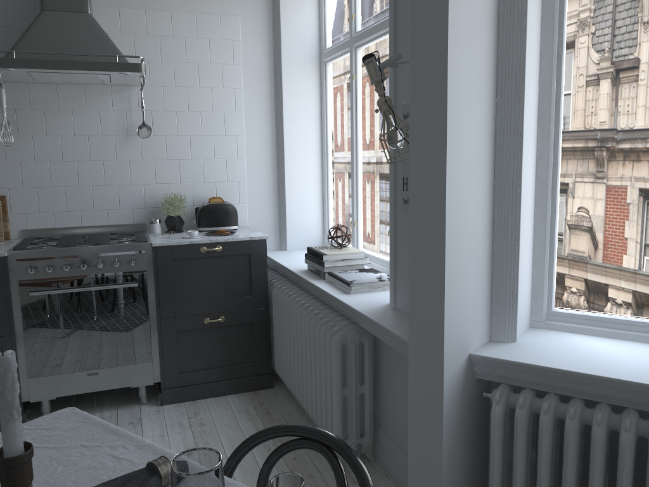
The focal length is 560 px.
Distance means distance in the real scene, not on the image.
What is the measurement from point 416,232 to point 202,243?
199 cm

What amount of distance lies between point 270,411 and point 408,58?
7.25 ft

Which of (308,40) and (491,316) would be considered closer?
(491,316)

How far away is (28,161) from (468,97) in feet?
9.93

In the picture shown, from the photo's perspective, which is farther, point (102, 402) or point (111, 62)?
point (102, 402)

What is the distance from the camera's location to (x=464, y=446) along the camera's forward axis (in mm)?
1989

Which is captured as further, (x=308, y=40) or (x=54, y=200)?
(x=308, y=40)

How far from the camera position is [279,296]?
353 cm

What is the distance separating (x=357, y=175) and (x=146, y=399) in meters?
1.97

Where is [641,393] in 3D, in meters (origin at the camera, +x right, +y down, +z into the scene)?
(0.97, 0.46, 1.71)

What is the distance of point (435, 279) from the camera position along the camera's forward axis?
70.5 inches

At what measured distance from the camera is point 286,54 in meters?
4.06

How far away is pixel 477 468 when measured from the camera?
209 centimetres

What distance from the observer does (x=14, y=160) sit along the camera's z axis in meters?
3.63

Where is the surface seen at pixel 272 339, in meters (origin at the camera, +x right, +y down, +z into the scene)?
(-0.35, 0.65, 3.79)

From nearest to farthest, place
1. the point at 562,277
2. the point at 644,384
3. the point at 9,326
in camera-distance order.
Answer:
the point at 644,384, the point at 562,277, the point at 9,326

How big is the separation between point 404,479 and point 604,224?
55.5 inches

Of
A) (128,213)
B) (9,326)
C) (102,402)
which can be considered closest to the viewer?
(9,326)

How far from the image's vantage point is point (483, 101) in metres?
1.88

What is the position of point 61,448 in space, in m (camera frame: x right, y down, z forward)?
(-0.63, 0.49, 1.34)

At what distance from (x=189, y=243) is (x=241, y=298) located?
0.49 metres

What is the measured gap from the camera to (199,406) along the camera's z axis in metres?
3.52

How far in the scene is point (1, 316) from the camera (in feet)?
10.4
